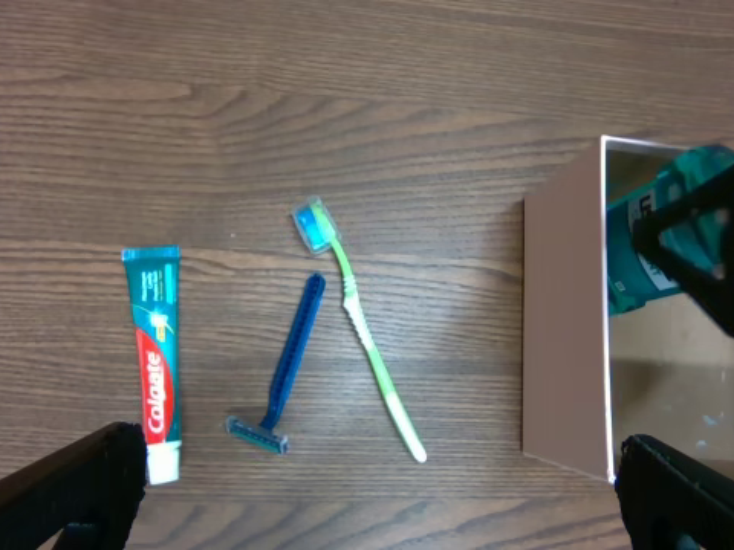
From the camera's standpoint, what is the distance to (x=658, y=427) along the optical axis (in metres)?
0.348

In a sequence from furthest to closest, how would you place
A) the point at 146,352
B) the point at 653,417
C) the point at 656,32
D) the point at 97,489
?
the point at 656,32
the point at 653,417
the point at 146,352
the point at 97,489

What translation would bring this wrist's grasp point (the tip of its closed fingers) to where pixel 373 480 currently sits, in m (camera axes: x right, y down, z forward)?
(0.003, 0.098, 0.223)

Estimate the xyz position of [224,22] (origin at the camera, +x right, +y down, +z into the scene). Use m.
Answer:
(-0.107, -0.190, 0.374)

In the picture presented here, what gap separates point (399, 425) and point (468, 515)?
74 millimetres

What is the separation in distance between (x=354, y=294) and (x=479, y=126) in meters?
0.167

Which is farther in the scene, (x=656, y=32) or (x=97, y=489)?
(x=656, y=32)

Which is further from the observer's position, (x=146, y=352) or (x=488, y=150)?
(x=488, y=150)

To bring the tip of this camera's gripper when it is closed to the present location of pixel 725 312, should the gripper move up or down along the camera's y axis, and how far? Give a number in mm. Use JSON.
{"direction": "up", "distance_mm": 20}

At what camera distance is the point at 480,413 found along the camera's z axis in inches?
13.23

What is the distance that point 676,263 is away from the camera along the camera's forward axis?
0.217 metres

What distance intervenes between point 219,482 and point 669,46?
49.4cm

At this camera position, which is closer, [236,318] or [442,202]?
[236,318]

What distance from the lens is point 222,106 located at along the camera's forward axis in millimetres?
359

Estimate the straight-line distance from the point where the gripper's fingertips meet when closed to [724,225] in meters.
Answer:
0.185

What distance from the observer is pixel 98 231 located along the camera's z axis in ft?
1.084

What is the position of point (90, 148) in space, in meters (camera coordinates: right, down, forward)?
(-0.188, -0.086, 0.341)

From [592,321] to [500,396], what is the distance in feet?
0.333

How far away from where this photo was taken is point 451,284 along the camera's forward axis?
1.157 ft

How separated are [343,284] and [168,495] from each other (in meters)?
0.169

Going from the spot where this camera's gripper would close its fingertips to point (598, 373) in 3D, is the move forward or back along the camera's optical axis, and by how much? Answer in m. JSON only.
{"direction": "forward", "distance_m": 0.157}

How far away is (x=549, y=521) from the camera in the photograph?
326mm

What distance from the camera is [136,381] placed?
0.314m

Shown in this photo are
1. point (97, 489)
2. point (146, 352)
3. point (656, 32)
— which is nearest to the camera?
point (97, 489)

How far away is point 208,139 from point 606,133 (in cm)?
30.8

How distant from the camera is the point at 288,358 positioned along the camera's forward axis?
322 millimetres

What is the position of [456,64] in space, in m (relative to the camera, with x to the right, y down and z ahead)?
(0.071, -0.166, 0.391)
